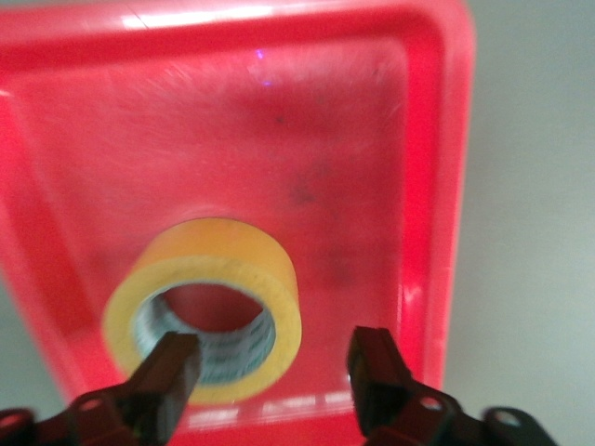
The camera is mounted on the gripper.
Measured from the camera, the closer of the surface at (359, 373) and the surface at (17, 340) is the surface at (359, 373).
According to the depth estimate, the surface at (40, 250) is 21 centimeters from the camera.
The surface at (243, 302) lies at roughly 26 centimeters from the camera.
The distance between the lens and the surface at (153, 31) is 17 centimeters.
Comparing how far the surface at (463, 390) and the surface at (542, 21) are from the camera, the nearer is the surface at (542, 21).
